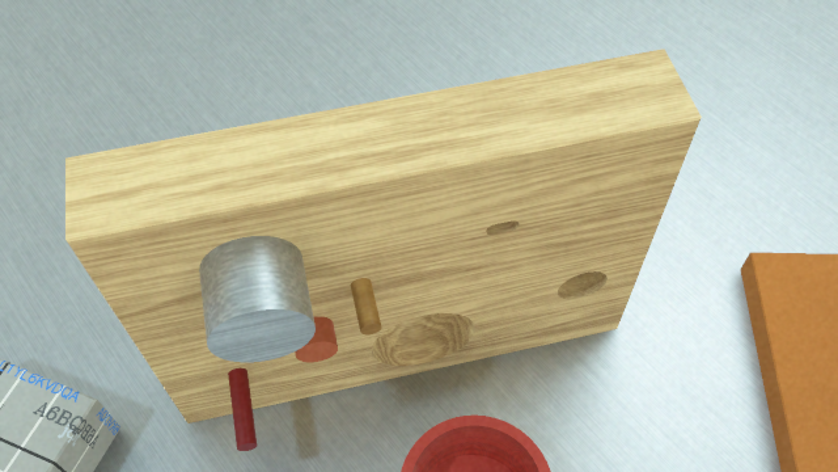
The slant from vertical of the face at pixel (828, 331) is 90 degrees.
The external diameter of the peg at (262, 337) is 2.9cm.
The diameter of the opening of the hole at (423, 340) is 3.8cm.
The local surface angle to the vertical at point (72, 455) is 0 degrees.
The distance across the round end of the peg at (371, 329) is 0.7cm.
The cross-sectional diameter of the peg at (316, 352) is 1.4cm.
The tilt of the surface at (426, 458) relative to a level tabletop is 85 degrees.
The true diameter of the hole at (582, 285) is 1.8cm.
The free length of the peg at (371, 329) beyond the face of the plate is 1.6cm.
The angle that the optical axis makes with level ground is 57 degrees.
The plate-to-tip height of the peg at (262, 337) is 2.3cm.
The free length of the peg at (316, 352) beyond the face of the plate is 0.9cm.
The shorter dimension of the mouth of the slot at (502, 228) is 0.6cm.
